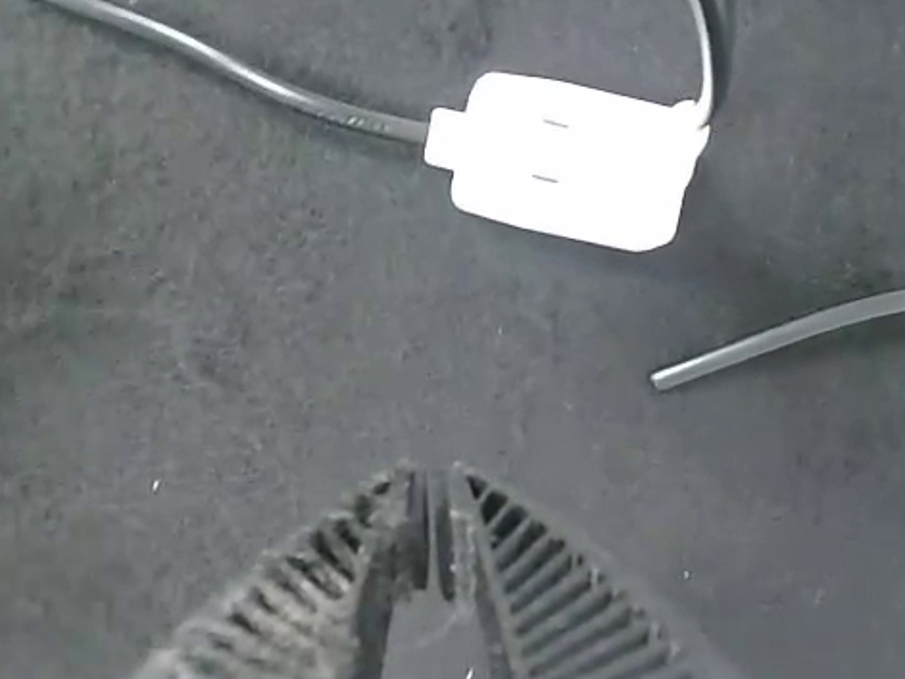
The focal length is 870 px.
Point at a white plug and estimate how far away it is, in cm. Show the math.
Pixel: (550, 156)
Opposite edges: (427, 138), (688, 181)
Span in the image = √((688 − 427)² + (181 − 138)²) = 265 px
Real span ≈ 5.9 cm
Distance from the camera = focal length × real span / span in the image = 870 × 5.9 / 265 = 19.4 cm
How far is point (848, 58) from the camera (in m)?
0.209
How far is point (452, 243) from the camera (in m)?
0.200
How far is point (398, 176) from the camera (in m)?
0.199
